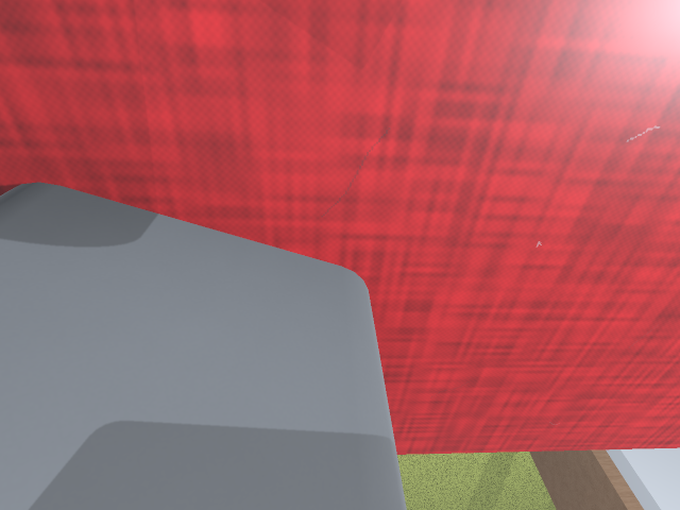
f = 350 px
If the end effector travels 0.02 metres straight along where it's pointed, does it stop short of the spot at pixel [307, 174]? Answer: yep
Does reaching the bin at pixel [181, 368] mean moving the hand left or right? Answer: left
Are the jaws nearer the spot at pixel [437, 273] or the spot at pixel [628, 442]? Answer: the spot at pixel [437, 273]
